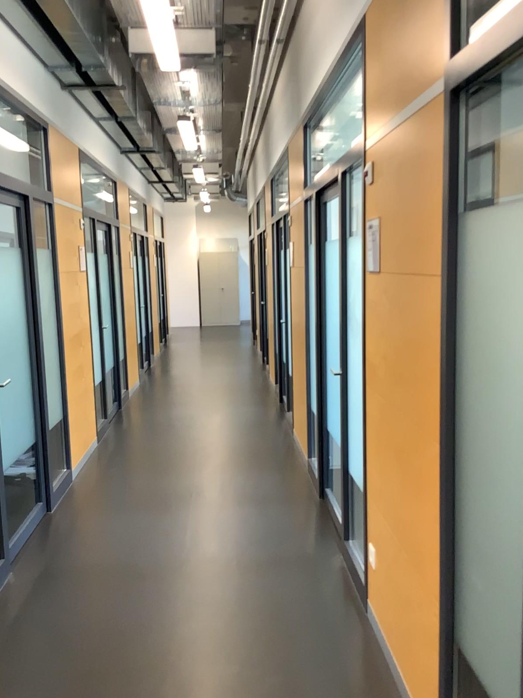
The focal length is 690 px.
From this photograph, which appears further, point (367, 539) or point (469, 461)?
point (367, 539)

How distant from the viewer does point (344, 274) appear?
419cm

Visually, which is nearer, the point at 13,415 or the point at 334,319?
the point at 13,415

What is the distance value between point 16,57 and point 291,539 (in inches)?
130

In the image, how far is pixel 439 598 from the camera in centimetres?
210

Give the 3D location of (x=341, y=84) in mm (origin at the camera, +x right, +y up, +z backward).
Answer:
(437, 1448, -3807)

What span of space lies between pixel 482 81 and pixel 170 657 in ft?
7.97

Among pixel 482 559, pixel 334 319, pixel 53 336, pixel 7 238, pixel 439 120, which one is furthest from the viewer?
pixel 53 336

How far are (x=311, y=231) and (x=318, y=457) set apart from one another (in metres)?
1.57

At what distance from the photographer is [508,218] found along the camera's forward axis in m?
1.55

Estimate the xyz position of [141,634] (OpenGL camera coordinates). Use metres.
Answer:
(-0.53, -1.25, -3.05)

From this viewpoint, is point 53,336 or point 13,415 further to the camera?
point 53,336

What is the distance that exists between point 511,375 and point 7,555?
3.06 metres

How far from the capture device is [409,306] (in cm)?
233

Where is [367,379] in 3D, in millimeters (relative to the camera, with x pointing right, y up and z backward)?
(447, -127, -2927)

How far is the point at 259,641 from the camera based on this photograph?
298cm

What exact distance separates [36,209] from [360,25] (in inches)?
92.5

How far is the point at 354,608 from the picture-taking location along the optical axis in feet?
10.6

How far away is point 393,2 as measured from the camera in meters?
2.37

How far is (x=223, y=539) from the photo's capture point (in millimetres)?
4065

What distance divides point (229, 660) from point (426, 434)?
1373mm

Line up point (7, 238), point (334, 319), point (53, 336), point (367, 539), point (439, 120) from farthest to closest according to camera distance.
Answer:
point (53, 336)
point (334, 319)
point (7, 238)
point (367, 539)
point (439, 120)

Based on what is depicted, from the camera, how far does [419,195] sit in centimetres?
215
